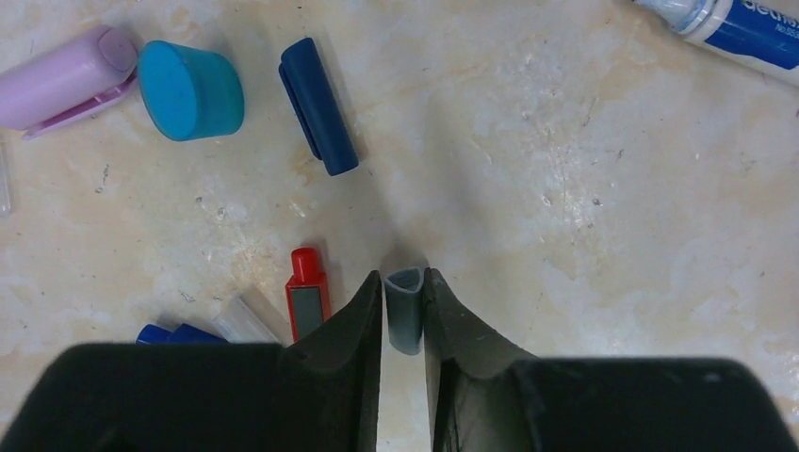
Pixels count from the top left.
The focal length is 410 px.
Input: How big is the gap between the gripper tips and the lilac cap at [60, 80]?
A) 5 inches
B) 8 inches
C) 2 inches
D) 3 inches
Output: A
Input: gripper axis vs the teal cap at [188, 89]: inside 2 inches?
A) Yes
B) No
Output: B
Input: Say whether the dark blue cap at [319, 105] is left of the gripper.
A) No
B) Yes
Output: B
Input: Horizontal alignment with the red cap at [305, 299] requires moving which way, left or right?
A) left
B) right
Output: A
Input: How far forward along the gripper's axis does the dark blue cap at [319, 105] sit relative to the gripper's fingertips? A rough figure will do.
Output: 1 inch
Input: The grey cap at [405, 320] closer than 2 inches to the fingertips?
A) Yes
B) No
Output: A
